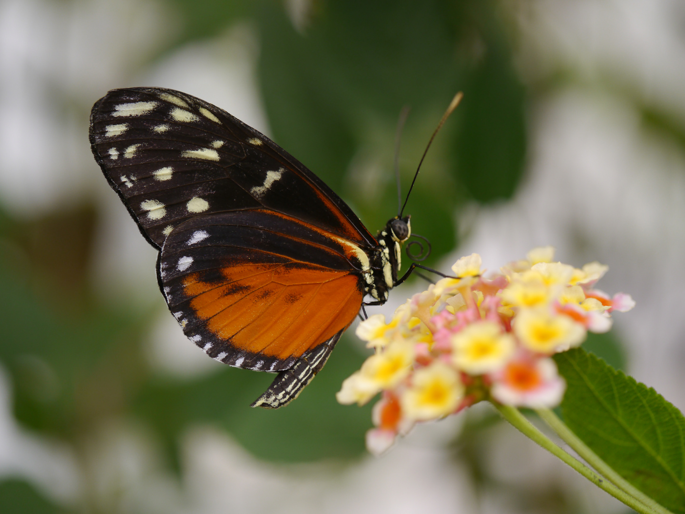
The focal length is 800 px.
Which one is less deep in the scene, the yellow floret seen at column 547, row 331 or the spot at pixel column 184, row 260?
the yellow floret seen at column 547, row 331

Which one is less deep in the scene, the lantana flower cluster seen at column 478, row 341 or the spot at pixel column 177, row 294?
the lantana flower cluster seen at column 478, row 341

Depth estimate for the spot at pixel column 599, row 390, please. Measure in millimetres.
97 millimetres

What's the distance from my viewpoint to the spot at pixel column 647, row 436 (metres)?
0.096 metres

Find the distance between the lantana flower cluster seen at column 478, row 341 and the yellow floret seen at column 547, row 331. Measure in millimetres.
8 millimetres

